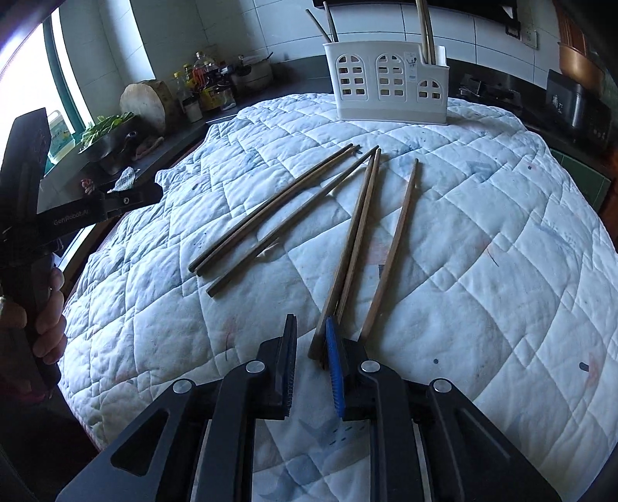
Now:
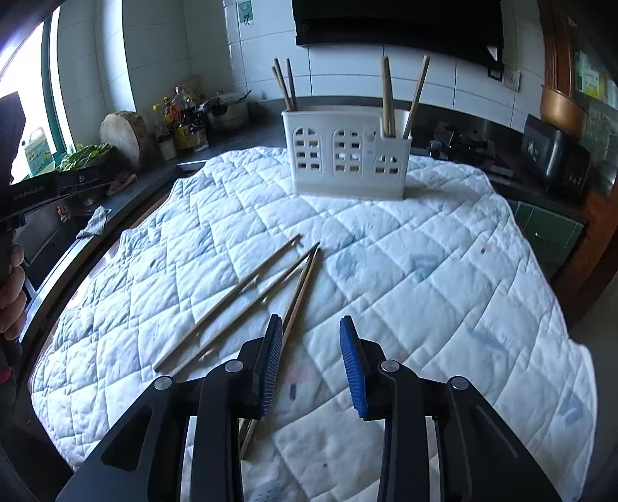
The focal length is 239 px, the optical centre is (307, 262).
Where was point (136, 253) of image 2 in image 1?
[174, 185]
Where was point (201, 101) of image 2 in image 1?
[223, 66]
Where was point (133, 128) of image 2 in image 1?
[156, 92]
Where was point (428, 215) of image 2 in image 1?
[473, 137]
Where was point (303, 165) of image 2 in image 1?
[348, 91]
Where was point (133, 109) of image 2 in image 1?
[153, 78]
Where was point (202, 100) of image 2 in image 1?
[223, 65]
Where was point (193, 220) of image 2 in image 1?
[236, 149]
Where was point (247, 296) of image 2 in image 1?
[311, 191]
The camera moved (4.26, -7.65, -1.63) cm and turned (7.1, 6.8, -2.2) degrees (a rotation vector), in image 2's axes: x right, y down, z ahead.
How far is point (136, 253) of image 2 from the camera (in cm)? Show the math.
Match in image 1: (174, 185)
Lens distortion: too large to triangulate
Depth by eye ≈ 32.6 cm
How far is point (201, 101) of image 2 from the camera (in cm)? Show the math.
Match in image 1: (223, 66)
Lens distortion: too large to triangulate
Depth by eye ≈ 91.2 cm
